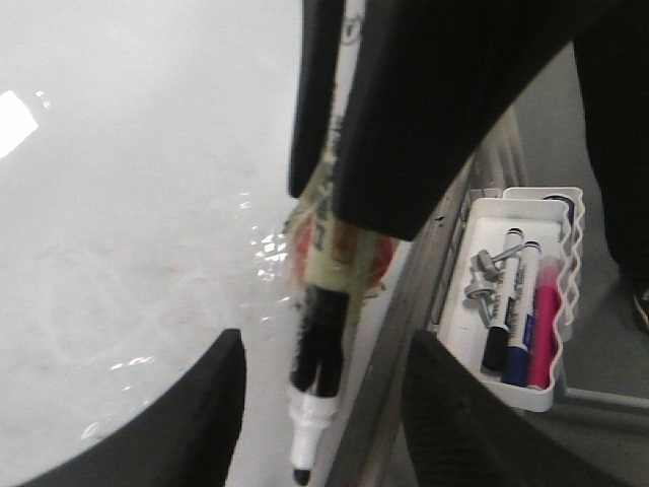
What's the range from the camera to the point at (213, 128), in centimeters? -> Somewhere near 24.7 cm.
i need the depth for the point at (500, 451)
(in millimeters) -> The point at (500, 451) sits about 69 mm away.
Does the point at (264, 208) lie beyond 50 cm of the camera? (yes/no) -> no
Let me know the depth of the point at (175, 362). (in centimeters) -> I'd estimate 18.5 cm.
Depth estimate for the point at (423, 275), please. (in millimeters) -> I'd estimate 257 mm.
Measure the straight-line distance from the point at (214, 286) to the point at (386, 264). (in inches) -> ~4.0 in
